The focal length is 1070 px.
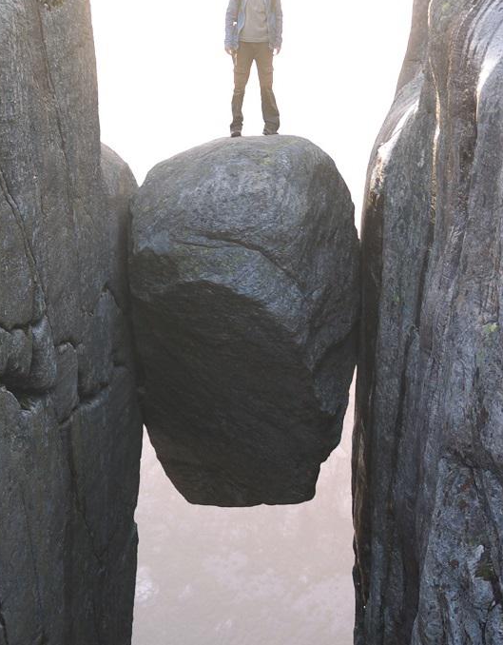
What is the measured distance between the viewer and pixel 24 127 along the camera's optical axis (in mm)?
16155

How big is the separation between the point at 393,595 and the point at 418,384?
13.5ft

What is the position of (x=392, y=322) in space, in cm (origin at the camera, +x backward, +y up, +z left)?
(-1967, 0, -254)

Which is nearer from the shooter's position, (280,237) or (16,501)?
(16,501)

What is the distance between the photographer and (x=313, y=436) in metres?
23.1

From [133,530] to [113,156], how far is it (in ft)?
26.1

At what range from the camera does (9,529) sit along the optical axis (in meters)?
14.6

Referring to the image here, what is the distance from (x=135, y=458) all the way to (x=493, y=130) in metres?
11.8

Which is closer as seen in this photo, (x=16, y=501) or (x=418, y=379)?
(x=16, y=501)

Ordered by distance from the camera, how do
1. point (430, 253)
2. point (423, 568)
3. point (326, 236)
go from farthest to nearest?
point (326, 236), point (430, 253), point (423, 568)

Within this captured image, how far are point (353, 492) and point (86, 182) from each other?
31.6 ft

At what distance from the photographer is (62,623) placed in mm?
17571

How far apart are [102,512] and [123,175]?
6995 millimetres

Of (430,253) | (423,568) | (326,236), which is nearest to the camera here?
(423,568)

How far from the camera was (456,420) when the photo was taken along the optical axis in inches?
549

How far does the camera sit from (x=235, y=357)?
21.6 m

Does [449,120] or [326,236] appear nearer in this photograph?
[449,120]

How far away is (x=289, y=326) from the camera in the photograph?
2068 cm

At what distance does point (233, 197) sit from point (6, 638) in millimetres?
9555

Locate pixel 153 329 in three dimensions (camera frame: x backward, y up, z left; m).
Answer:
(-22.01, -0.15, 2.01)

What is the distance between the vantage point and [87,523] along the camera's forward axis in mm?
19270

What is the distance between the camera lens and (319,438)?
23.2 m

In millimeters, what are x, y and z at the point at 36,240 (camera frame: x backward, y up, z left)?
(-16522, 1259, 3300)
